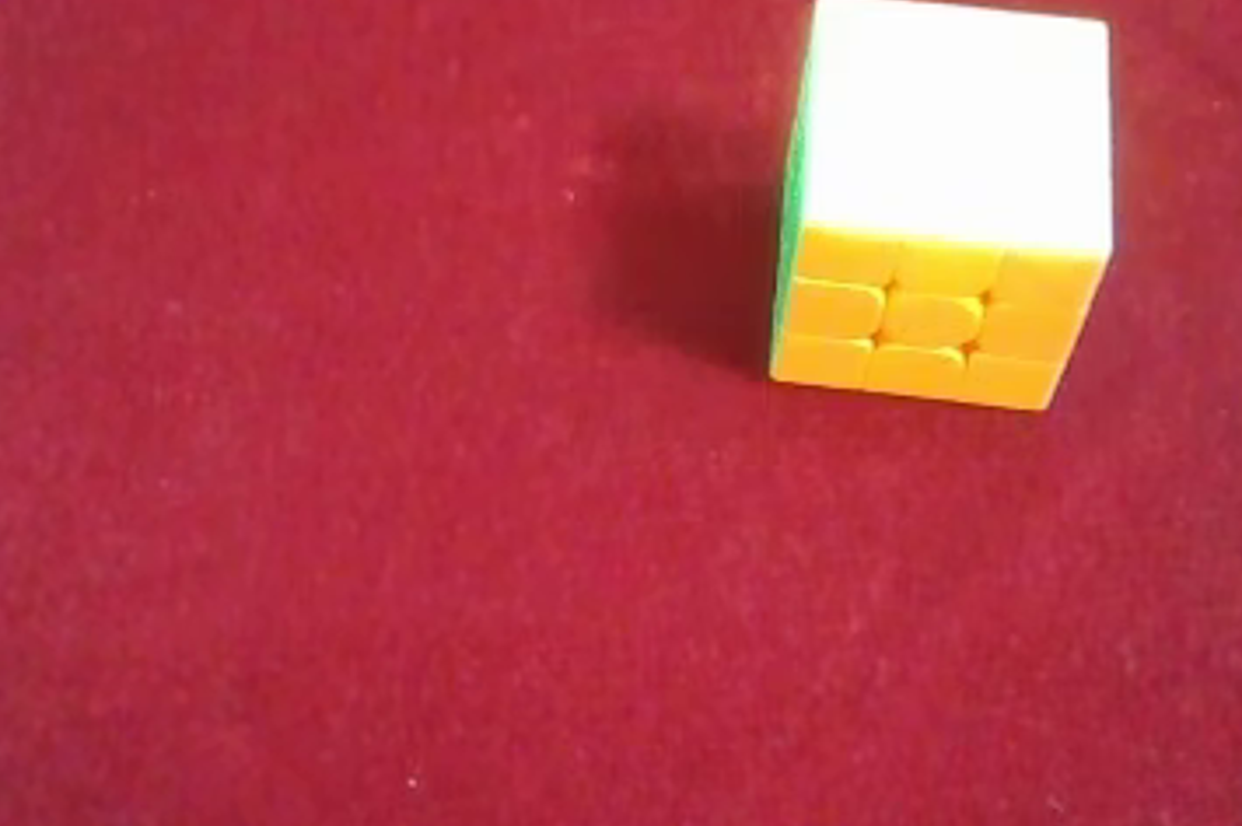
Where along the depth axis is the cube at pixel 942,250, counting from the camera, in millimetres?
about 384 mm
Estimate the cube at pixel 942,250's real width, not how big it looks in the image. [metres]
about 0.057 m
